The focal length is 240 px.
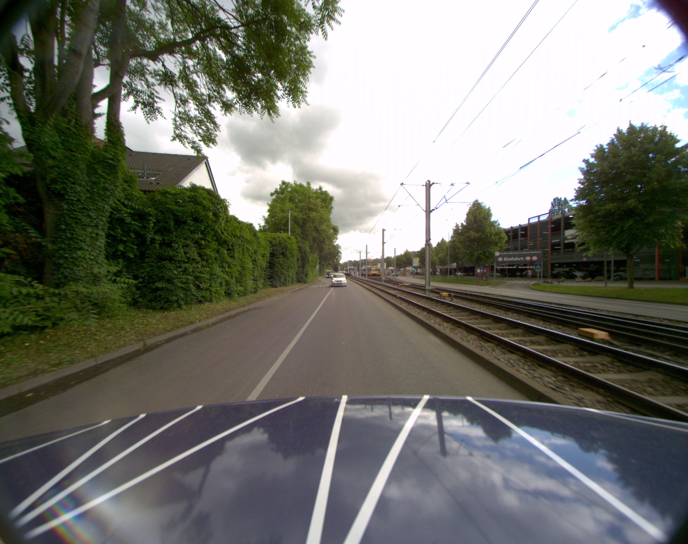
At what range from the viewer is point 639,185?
16.7 metres

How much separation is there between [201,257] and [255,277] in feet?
18.6

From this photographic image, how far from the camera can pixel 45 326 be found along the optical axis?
15.9ft

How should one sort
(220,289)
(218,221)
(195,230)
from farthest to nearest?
(220,289)
(218,221)
(195,230)

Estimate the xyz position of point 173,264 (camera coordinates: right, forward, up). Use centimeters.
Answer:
(-602, 847, 37)

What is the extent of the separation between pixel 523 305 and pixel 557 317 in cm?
241

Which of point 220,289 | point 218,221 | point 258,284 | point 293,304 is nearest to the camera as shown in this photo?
point 218,221

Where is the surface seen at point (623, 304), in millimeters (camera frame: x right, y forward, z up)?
(15761, 13715, -1704)

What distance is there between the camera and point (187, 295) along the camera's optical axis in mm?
8491

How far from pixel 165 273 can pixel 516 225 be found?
61211 mm

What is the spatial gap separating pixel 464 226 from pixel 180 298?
126 feet

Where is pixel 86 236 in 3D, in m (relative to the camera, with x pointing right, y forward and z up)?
(-5.96, 5.57, 0.88)

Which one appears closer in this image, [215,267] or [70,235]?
[70,235]

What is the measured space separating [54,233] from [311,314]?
7155 mm

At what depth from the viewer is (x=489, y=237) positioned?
117ft

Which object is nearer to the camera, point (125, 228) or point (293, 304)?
point (125, 228)

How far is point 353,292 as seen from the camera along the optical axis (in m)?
20.0

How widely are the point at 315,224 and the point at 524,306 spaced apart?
2096 cm

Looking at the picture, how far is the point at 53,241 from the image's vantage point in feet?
17.2

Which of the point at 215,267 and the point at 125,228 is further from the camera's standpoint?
the point at 215,267

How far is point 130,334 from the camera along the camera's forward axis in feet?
19.1

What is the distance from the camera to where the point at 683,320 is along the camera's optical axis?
8450 millimetres

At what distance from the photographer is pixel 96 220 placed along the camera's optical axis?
18.7ft
